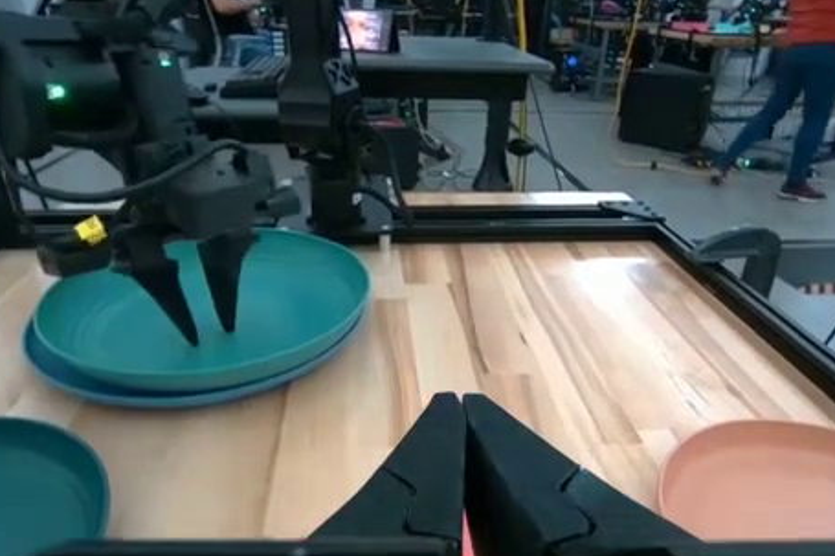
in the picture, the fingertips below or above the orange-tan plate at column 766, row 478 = above
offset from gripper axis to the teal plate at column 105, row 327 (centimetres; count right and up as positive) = (-25.4, -12.0)
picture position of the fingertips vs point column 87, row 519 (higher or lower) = higher
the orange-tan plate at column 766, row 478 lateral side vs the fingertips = right
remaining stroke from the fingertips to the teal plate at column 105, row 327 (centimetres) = 33.9
